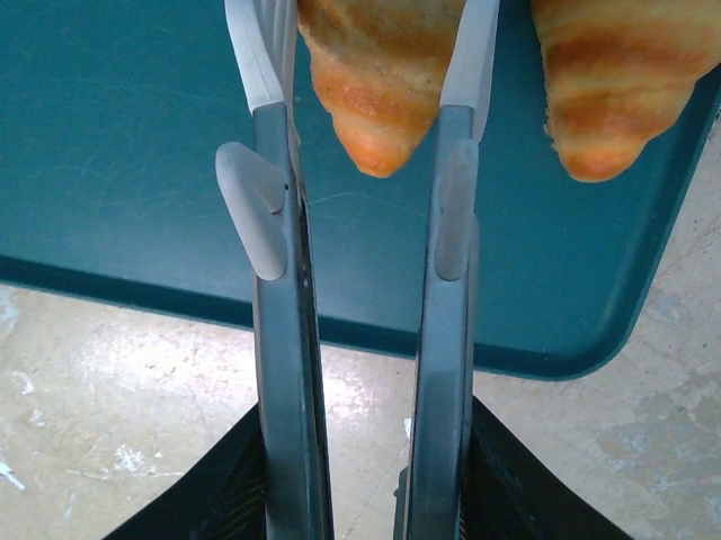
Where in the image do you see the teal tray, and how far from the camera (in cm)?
[135, 146], 20.1 cm

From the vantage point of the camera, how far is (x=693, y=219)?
209 mm

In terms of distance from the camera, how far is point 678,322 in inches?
8.77

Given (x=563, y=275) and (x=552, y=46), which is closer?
(x=552, y=46)

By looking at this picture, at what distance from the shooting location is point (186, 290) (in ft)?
0.73

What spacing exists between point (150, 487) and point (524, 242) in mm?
252

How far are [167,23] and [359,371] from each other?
186mm

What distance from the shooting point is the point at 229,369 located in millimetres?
236

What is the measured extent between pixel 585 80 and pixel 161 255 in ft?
0.66

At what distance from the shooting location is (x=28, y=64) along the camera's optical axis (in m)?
0.19

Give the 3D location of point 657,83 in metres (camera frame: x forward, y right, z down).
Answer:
(0.157, 0.107, -0.066)

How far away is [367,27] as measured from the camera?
13.8 centimetres

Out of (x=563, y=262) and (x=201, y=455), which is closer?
(x=563, y=262)

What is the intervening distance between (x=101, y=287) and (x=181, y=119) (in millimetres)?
94

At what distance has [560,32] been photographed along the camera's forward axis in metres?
0.16

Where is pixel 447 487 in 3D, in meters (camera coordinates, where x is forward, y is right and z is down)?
(0.073, 0.014, 0.036)

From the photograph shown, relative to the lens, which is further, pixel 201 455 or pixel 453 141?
pixel 201 455

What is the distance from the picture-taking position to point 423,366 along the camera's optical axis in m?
0.07
